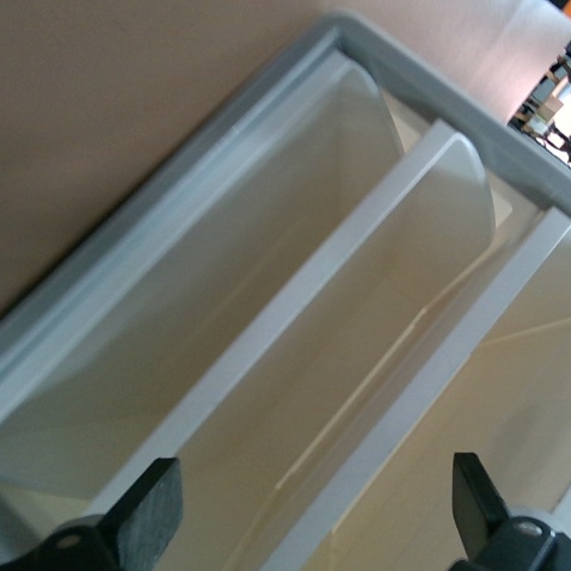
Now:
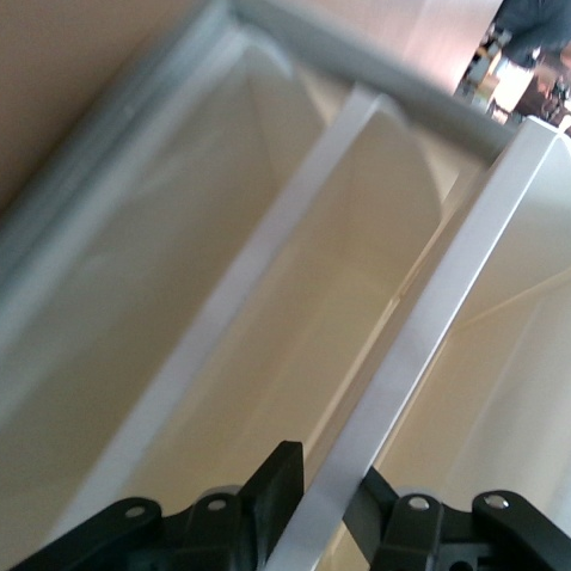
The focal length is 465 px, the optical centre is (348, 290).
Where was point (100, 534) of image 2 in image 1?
on the gripper
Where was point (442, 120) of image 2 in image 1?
[507, 163]
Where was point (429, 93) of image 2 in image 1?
[499, 138]
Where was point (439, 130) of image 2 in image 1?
[502, 171]
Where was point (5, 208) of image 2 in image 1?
[129, 192]
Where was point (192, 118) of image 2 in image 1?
[288, 133]
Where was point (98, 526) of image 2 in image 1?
on the gripper
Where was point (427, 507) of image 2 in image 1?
on the gripper
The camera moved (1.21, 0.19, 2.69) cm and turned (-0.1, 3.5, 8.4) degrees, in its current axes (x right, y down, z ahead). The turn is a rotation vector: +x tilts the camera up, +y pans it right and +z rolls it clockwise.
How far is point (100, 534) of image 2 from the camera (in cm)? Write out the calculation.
Same point in image 1: it moves with the camera, so can't triangulate
Depth ≈ 9.5 cm
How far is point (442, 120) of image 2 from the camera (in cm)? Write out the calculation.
Same point in image 1: (507, 163)
Lens distortion: small
With the camera's turn undone = (507, 163) rotated by (0.1, -3.5, -8.4) degrees = (456, 145)
Disparity in y = 145 - 120 = 25 px
Pixels from centre = 145 - 290 = -145 px
Depth = (focal length * move down - pixels from centre * move ahead) / disparity = (465 * 0.19 - (-145) * 2.69) / 25 = (88.35 - (-390.05)) / 25 = 478.4 / 25 = 19.1 cm
